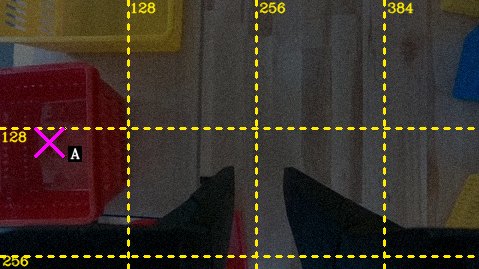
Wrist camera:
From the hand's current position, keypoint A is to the left.
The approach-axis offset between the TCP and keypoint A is 120 millimetres.
